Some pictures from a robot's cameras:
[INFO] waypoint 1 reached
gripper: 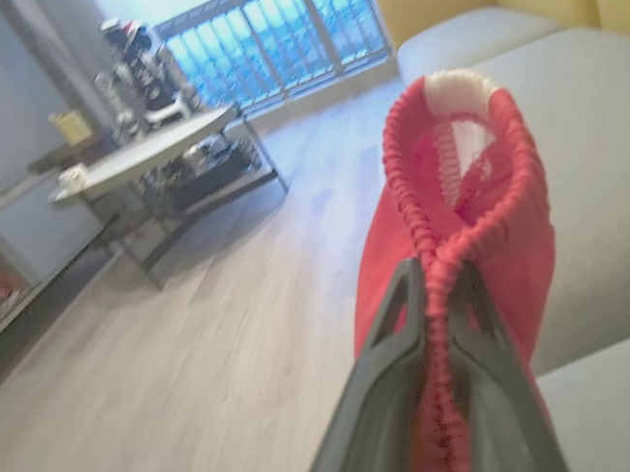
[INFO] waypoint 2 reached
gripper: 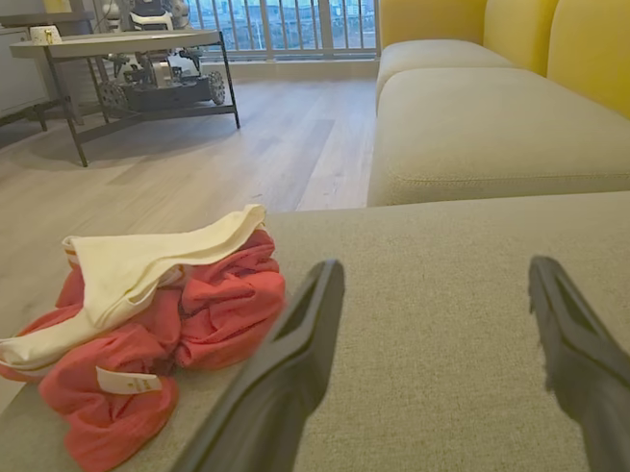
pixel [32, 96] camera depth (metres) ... 2.66
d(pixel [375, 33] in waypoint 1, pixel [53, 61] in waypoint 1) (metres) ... 2.10
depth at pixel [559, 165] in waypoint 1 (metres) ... 0.63
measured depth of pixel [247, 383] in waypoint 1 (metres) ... 1.25
